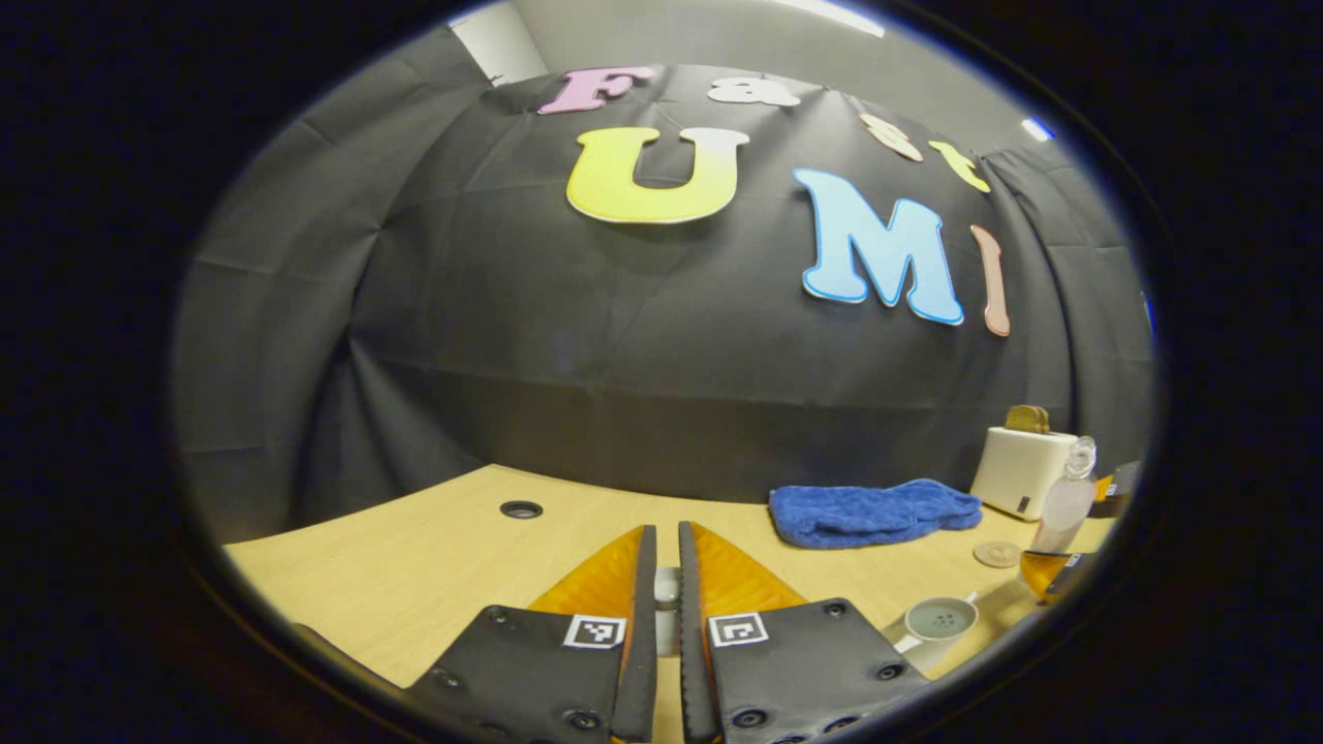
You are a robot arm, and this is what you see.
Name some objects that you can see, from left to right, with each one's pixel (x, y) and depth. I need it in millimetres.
1. yellow letter U: [601, 185], 490 mm
2. blue towel: [805, 517], 365 mm
3. blue letter M: [911, 241], 457 mm

